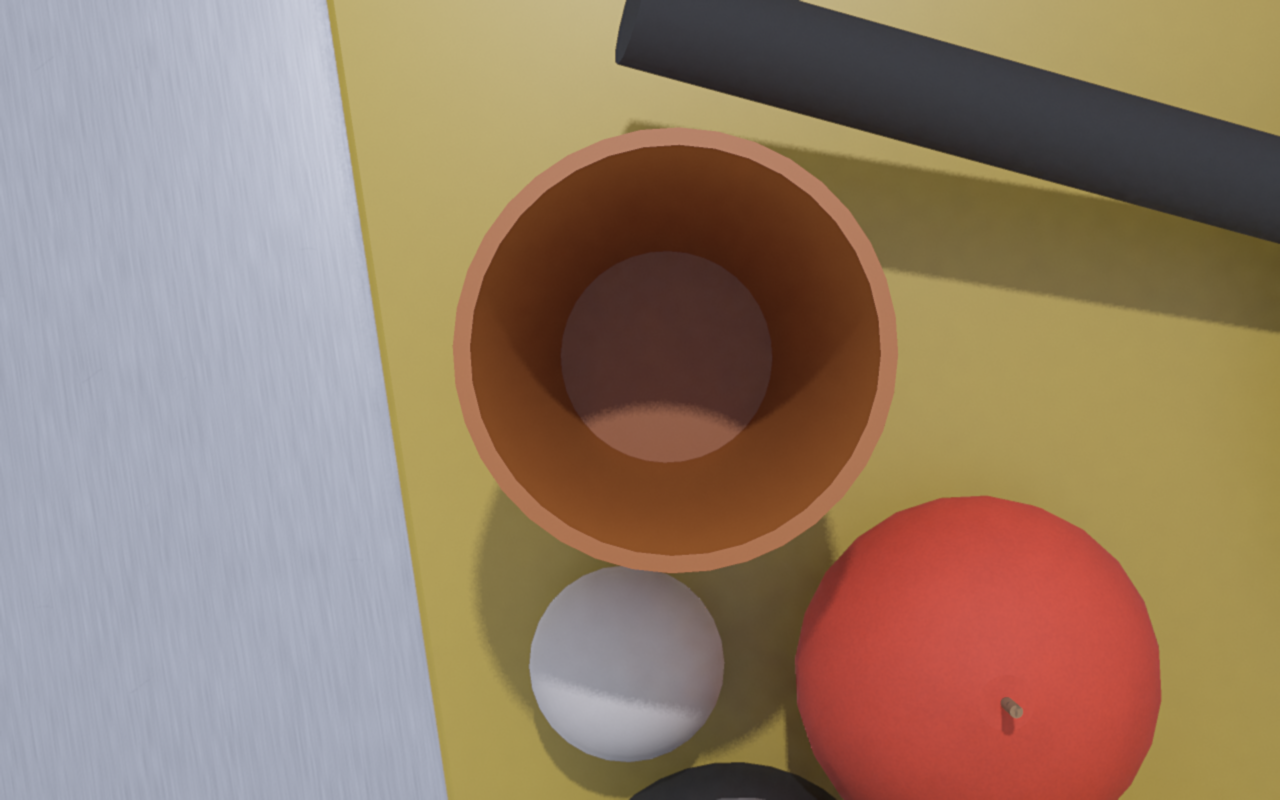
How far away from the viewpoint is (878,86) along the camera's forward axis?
0.395 meters

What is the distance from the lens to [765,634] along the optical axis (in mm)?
462

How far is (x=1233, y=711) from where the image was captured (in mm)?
463

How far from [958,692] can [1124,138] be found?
117 millimetres

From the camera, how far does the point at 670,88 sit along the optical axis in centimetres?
46.1

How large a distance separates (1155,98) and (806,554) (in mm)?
132

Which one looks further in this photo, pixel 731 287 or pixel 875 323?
pixel 731 287

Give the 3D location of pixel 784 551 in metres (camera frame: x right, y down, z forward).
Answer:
(0.033, 0.035, 0.462)

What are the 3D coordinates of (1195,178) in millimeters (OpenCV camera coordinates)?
(114, -45, 409)

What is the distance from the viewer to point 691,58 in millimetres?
390

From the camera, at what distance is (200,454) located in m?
1.092

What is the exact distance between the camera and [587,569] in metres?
0.462

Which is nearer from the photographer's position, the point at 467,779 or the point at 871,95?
the point at 871,95

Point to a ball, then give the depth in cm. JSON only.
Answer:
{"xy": [626, 664], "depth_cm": 42.0}

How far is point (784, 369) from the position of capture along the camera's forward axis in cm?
44.0

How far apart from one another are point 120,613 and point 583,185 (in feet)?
2.612

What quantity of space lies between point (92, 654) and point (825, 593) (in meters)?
0.760

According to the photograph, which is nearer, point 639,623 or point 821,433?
point 821,433
